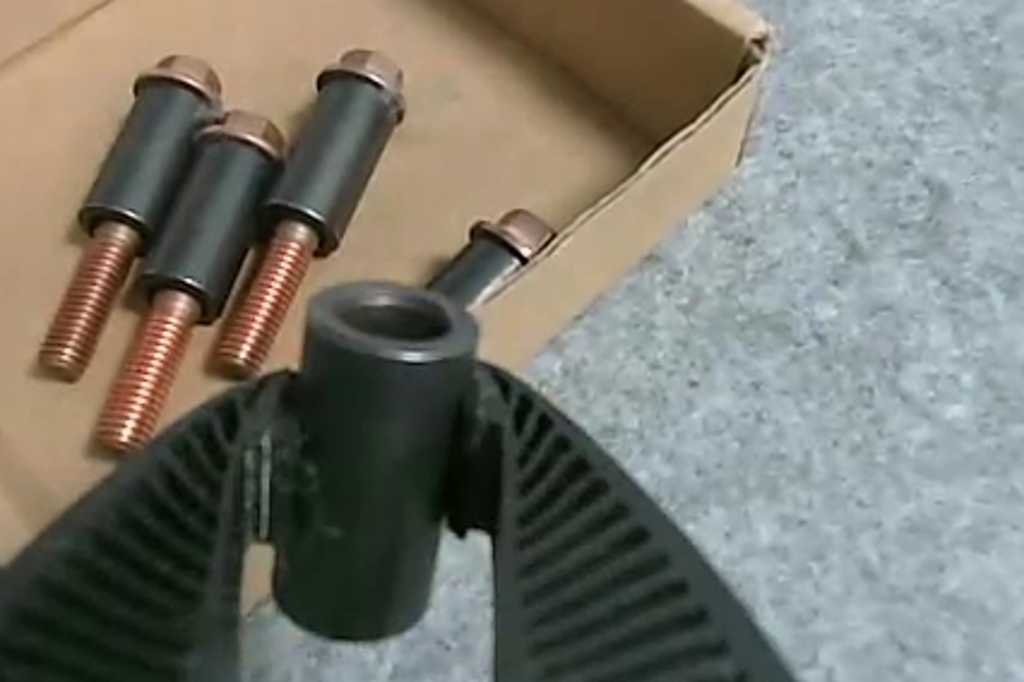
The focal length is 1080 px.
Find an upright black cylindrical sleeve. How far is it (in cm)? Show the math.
Position in the image: (373, 479)
Endpoints: (322, 637), (405, 286)
Size in pixels = sqrt((405 - 322)^2 + (637 - 286)^2) = 361 px
Real size ≈ 4.0 cm
Distance from the camera = focal length * real size / size in pixels = 1080 * 4.0 / 361 = 12.0 cm
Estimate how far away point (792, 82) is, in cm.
23.4
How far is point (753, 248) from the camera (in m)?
0.210
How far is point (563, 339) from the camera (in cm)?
20.2
